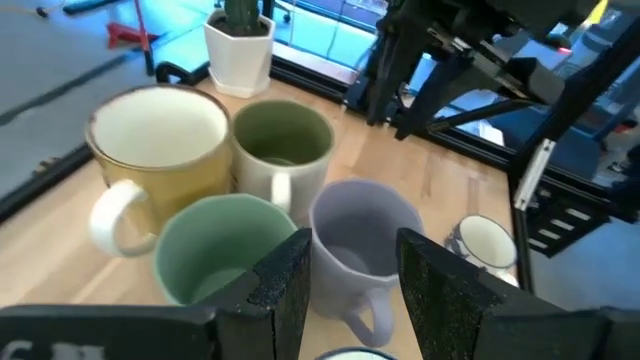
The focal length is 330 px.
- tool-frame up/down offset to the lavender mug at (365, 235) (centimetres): 9.3 down
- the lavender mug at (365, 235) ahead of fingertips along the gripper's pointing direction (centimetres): 17.1
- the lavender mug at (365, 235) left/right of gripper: right
